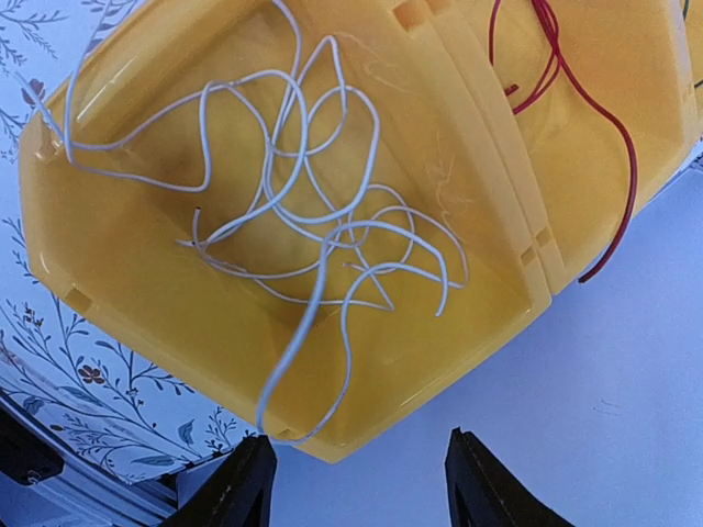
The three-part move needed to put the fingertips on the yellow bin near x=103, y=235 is 78mm to the left, 52mm up and 30mm forward.
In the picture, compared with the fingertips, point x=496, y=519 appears lower.
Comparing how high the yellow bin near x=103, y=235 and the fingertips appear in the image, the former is higher.
